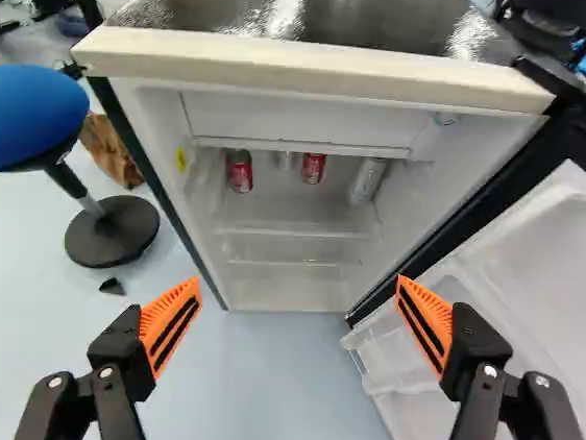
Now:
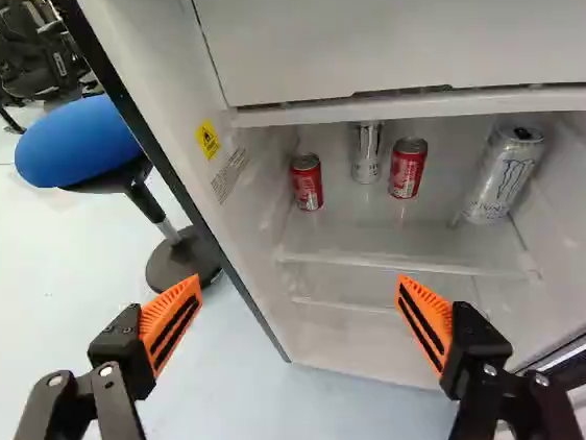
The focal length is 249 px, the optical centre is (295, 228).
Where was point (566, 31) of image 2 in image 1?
[382, 127]
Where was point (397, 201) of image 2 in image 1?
[307, 186]
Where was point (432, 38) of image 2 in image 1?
[321, 121]
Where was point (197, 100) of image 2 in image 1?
[176, 137]
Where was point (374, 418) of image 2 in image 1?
[291, 336]
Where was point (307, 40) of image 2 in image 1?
[252, 110]
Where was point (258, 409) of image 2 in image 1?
[204, 347]
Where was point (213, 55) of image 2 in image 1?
[186, 105]
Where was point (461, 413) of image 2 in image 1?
on the gripper
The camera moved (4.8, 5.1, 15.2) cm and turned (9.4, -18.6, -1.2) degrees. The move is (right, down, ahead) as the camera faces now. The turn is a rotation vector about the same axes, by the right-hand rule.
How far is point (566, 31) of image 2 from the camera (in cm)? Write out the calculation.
Match in image 1: (382, 127)
Lens distortion: too large to triangulate
Estimated depth ≈ 16.0 cm
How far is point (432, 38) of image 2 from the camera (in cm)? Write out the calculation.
Match in image 1: (321, 121)
Lens distortion: small
With the camera's turn undone = (321, 121) rotated by (-9.4, 18.6, 1.2) degrees = (407, 161)
Shift in y = 161 - 38 = 123 px
Pixels from centre = 161 - 228 = -67 px
Depth = (focal length · move down - pixels from centre · move ahead) / shift = (249 · 5.1 - (-67) · 15.2) / 123 = (1269.9 - (-1018.4)) / 123 = 2288.3 / 123 = 18.6 cm
